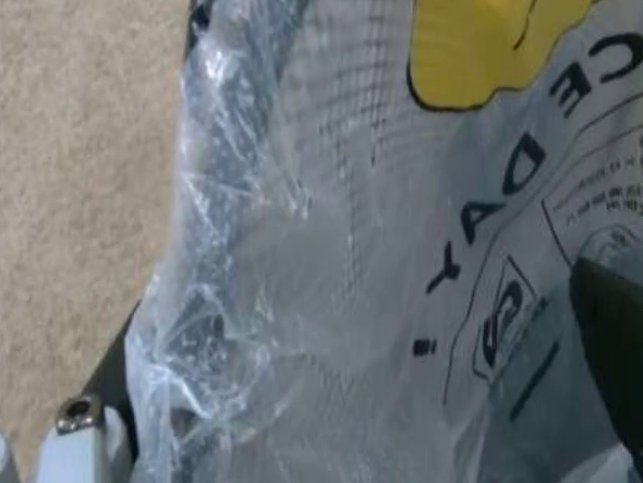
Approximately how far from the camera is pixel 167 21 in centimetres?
41.2

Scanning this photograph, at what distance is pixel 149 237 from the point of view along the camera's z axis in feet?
1.194

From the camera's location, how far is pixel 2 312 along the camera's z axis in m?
0.364

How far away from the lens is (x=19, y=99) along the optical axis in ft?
1.341

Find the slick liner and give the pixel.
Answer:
(304,331)

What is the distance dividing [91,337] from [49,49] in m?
0.173

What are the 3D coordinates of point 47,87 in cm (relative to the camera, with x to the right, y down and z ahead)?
(-19.6, -8.2, 40.8)

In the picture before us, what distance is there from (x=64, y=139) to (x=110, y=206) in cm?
5.6

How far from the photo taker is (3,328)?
360mm

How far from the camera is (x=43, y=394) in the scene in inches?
13.58

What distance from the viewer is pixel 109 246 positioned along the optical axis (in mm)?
365

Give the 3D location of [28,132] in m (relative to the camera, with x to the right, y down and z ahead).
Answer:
(-0.205, -0.057, 0.399)

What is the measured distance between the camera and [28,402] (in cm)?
34.5
